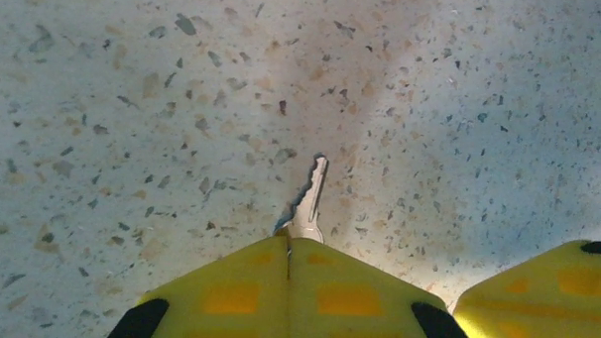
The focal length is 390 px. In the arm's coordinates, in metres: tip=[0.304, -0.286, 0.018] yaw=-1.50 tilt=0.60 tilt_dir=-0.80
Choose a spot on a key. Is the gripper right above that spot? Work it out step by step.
Key: at (311, 195)
Where the gripper would land: (277, 249)
Error right in the picture ≈ 0.010 m
Error up in the picture ≈ 0.013 m
Picture right, in the arm's axes = (cos(yaw), sin(yaw)) = (cos(-1.50), sin(-1.50)) = (0.071, -0.997)
Picture up, in the arm's axes = (-sin(yaw), cos(yaw)) = (0.997, 0.071)
Move = error right × picture right + error up × picture up = 0.010 × (0.071, -0.997) + 0.013 × (0.997, 0.071) = (0.014, -0.009) m
New position = tip + move = (0.304, -0.286) + (0.014, -0.009) = (0.318, -0.295) m
Length of the move = √(0.014² + (-0.009)²) = 0.017 m
Lined up (within 0.02 m)? 0.017 < 0.02, so yes
